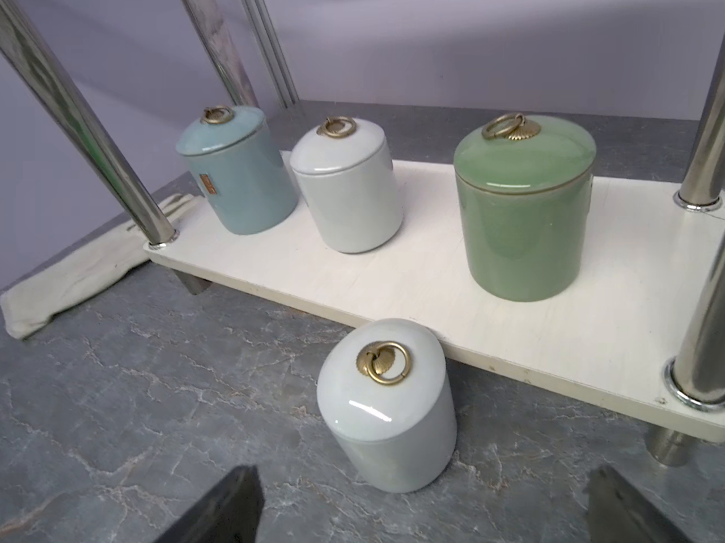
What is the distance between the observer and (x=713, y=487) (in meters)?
0.19

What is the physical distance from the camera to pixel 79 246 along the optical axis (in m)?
0.62

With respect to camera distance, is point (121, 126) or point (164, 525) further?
point (121, 126)

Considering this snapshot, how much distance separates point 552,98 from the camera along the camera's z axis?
1.807 ft

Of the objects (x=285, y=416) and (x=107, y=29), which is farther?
(x=107, y=29)

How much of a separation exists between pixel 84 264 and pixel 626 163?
70.0 centimetres

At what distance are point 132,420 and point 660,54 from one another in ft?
2.28

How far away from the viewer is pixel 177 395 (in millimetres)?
361

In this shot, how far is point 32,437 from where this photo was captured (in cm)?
37.6

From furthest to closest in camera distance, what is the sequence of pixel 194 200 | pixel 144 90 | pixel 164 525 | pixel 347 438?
pixel 144 90 → pixel 194 200 → pixel 164 525 → pixel 347 438

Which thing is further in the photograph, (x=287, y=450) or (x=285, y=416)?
(x=285, y=416)

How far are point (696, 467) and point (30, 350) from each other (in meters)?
0.62

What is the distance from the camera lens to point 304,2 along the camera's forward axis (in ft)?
2.41

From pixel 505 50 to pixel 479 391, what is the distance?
50.5 cm

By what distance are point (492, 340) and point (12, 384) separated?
47.7cm

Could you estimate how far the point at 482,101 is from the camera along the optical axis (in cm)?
62.6

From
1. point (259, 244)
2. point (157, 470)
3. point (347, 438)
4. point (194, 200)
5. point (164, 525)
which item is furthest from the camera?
point (194, 200)

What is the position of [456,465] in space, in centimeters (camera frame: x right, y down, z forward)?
(6.4, 12.1, 24.6)

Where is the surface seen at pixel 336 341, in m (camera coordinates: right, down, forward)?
(-0.021, 0.059, 0.352)

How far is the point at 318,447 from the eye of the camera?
11.24 inches

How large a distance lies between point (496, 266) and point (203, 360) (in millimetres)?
287

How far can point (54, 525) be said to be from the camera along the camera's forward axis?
0.31 meters

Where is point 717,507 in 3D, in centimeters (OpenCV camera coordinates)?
(19.9, 12.3, 18.4)
